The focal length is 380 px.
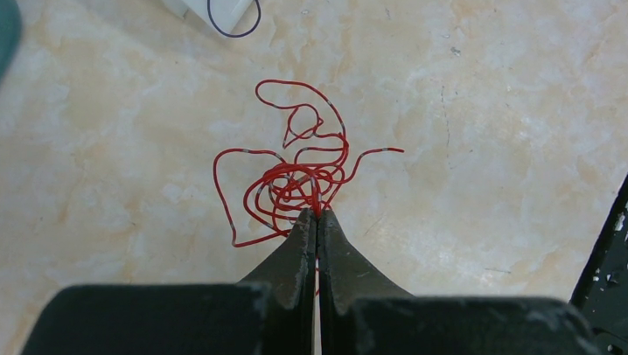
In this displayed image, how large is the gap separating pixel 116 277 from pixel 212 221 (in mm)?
89

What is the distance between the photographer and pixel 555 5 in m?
0.306

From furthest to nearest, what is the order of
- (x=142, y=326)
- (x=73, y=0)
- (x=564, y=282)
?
1. (x=73, y=0)
2. (x=564, y=282)
3. (x=142, y=326)

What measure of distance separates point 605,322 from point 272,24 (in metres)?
0.354

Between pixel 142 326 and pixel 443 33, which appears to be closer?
pixel 142 326

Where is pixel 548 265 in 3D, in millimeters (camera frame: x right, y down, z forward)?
(184, 69, 293)

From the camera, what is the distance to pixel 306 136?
0.307 metres

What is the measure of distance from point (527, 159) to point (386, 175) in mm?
114

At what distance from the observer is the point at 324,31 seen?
1.024ft

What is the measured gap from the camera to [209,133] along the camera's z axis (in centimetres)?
31.0

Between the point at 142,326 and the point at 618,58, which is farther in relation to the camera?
the point at 618,58

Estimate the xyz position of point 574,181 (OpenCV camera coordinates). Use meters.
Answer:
(0.208, 0.003, 0.296)

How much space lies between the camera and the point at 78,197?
12.21 inches

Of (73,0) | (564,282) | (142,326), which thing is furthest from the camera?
(73,0)

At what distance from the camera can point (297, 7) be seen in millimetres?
314

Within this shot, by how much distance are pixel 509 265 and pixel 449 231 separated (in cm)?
5.4

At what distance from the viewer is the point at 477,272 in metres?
0.295

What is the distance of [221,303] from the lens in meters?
0.033

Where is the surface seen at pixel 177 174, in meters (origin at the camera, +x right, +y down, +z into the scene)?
(-0.111, -0.003, 0.308)

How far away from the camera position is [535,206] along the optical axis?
296 millimetres

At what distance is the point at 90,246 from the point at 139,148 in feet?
0.290

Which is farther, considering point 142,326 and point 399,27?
point 399,27

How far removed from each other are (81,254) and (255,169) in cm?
15.7
